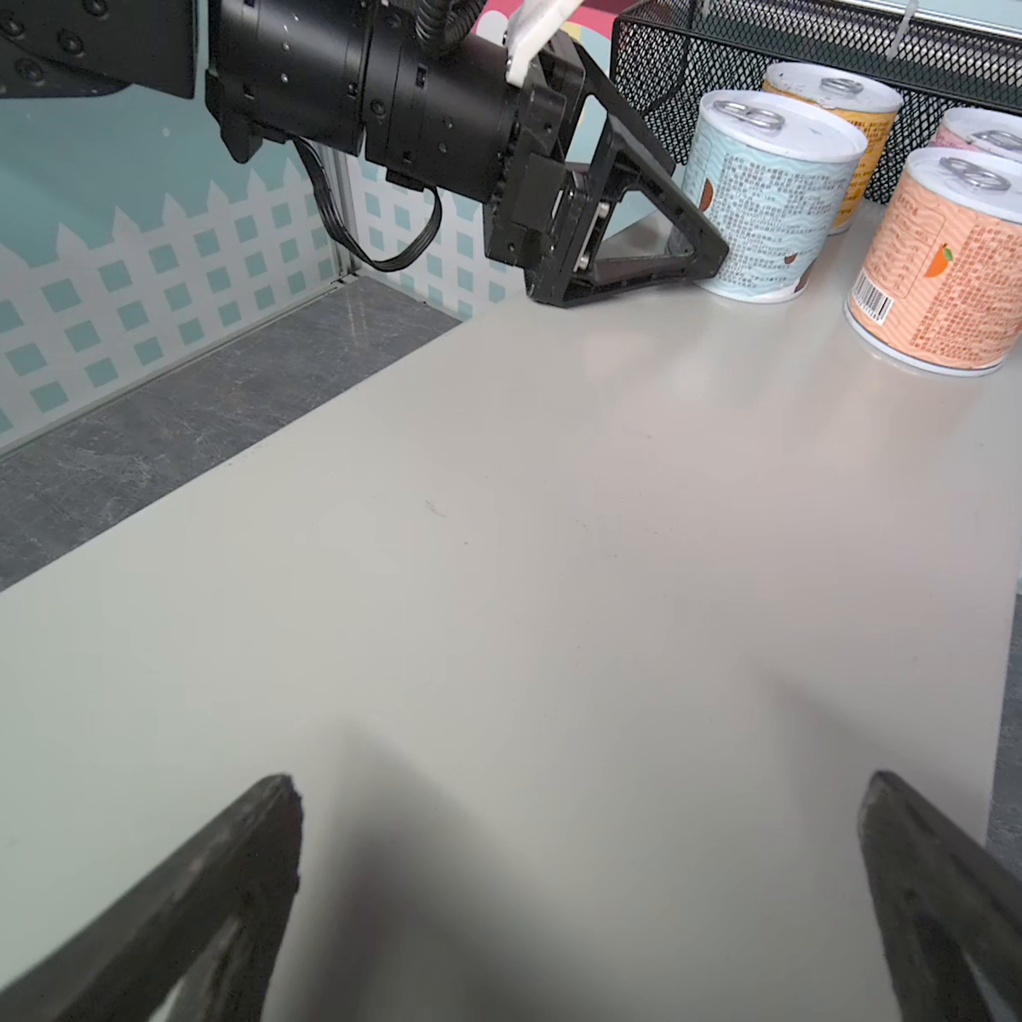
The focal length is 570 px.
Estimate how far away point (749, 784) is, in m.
0.13
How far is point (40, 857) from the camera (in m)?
0.10
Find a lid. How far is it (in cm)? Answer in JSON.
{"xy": [1016, 193], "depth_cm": 23.2}
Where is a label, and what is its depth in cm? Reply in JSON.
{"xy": [965, 271], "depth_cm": 22.5}
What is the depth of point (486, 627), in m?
0.14
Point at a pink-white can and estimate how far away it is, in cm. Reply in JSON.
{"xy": [994, 133], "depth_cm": 28.8}
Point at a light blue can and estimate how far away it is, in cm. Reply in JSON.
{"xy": [772, 151], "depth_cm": 24.1}
